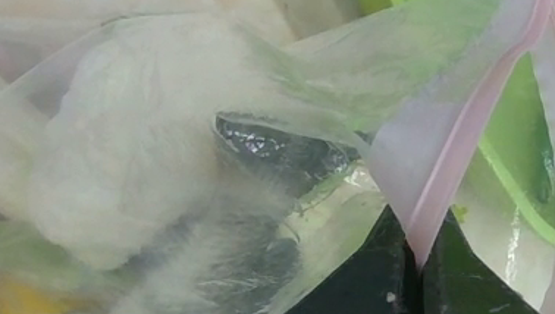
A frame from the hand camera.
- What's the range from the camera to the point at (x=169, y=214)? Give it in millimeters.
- Roughly 281mm.
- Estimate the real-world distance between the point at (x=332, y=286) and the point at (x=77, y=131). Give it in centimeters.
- ~21.9cm
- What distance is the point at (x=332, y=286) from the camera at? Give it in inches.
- It's roughly 3.7in from the lens.
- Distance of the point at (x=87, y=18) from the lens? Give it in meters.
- 0.379m from the camera.
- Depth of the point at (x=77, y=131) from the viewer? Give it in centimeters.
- About 29.0cm from the camera.
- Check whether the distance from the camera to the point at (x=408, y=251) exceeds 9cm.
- Yes.
